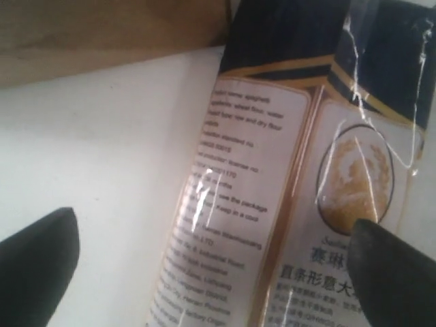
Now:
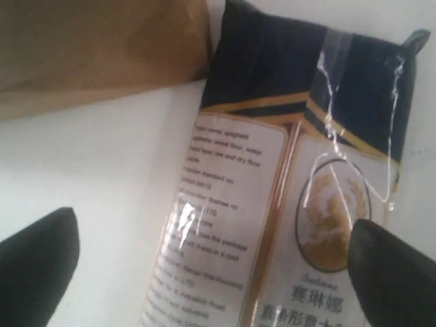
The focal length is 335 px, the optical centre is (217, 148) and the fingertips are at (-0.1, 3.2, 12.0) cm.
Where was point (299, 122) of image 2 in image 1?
[322, 86]
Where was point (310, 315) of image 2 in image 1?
[330, 276]
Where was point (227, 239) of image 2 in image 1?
[246, 200]
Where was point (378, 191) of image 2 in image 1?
[402, 157]
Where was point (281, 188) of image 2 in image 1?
[302, 152]
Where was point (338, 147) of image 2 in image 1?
[363, 112]
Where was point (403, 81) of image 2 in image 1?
[431, 45]
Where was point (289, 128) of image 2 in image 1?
[312, 92]
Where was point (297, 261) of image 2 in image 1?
[317, 224]
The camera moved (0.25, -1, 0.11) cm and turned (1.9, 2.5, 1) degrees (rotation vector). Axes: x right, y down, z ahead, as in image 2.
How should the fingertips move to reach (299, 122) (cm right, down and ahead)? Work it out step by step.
Match in image 1: (322, 86)
Lens distortion: small
Corrected for the turn = (322, 86) rotated by (-1.9, -2.5, -1) degrees = (305, 96)
Shift in y = 96 − 122 = -26 px
Pixels from centre = 96 − 148 = -52 px
Depth = (focal length × move down − pixels from centre × move ahead) ÷ shift = (335 × (-1) − (-52) × 0.11) ÷ (-26) = (-335 − (-5.72)) ÷ (-26) = -329.28 ÷ (-26) = 12.7 cm
Right of the camera = (x − centre x) × depth ÷ focal length = (299 − 217) × 12.7 ÷ 335 = 3.1 cm
Down from the camera = (y − centre y) × depth ÷ focal length = (122 − 148) × 12.7 ÷ 335 = -1.0 cm
Offset = (right, down, depth) − fingertips = (3.1, -1.0, 12.7) − (-0.1, 3.2, 12.0) = (3.2, -4.2, 0.7) cm
If I closed now, would that point be between the fingertips? no
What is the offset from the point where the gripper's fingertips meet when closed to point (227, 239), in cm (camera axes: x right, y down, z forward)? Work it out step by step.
Match in image 1: (246, 200)
Lens distortion: small
Corrected for the turn = (246, 200) rotated by (-1.9, -2.5, -1) degrees = (232, 211)
Shift in y = 211 − 239 = -28 px
Pixels from centre = 211 − 148 = 63 px
Depth = (focal length × move down − pixels from centre × move ahead) ÷ shift = (335 × (-1) − 63 × 0.11) ÷ (-28) = (-335 − 6.93) ÷ (-28) = -341.93 ÷ (-28) = 12.2 cm
Right of the camera = (x − centre x) × depth ÷ focal length = (227 − 217) × 12.2 ÷ 335 = 0.4 cm
Down from the camera = (y − centre y) × depth ÷ focal length = (239 − 148) × 12.2 ÷ 335 = 3.3 cm
Offset = (right, down, depth) − fingertips = (0.4, 3.3, 12.2) − (-0.1, 3.2, 12.0) = (0.5, 0.1, 0.2) cm
If I closed now, would that point be between the fingertips? yes
